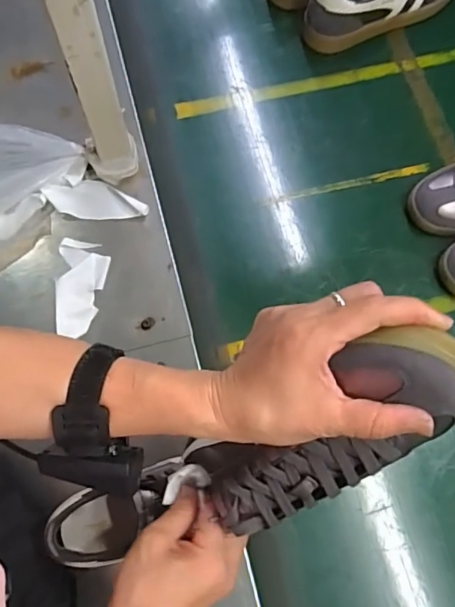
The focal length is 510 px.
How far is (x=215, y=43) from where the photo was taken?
773 millimetres

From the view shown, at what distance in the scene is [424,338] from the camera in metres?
0.292

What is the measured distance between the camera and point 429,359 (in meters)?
0.287

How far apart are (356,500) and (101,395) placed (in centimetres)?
37.2

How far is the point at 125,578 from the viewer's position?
33.4cm

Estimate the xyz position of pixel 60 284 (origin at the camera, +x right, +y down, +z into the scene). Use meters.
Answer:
(-0.205, -0.023, 0.610)

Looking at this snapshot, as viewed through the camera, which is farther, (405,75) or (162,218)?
(405,75)

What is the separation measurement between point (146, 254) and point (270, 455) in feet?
1.180

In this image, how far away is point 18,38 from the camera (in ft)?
2.534

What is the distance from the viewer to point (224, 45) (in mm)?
772

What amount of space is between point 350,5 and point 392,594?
741 millimetres

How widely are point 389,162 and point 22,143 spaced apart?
48.7 centimetres

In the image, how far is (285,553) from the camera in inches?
21.65

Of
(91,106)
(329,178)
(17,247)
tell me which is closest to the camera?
(91,106)

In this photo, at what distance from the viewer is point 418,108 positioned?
0.750 m

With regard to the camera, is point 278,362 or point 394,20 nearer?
point 278,362

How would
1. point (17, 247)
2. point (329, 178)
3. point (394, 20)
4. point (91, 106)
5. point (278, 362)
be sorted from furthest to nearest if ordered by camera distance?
1. point (394, 20)
2. point (329, 178)
3. point (17, 247)
4. point (91, 106)
5. point (278, 362)

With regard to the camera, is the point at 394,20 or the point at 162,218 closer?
the point at 162,218

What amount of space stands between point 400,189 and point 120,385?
533mm

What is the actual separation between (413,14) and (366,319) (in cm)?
68.3

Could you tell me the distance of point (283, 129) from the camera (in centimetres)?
72.6

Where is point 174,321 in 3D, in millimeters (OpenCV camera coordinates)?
(-64, 22, 598)

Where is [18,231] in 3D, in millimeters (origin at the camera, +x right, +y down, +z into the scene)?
(-264, -90, 624)
